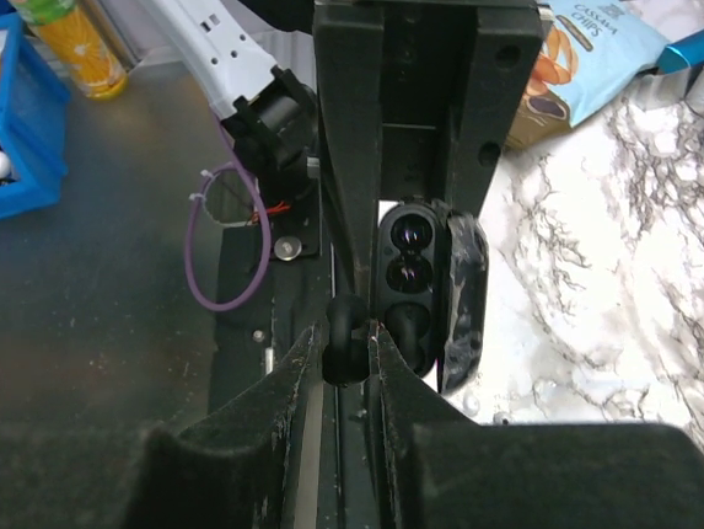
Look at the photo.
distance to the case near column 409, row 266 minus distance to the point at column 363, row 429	-10.3 inches
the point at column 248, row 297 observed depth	18.3 inches
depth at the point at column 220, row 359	19.1 inches
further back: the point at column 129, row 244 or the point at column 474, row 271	The point at column 129, row 244
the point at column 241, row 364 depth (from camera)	18.9 inches
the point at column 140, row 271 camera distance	21.6 inches
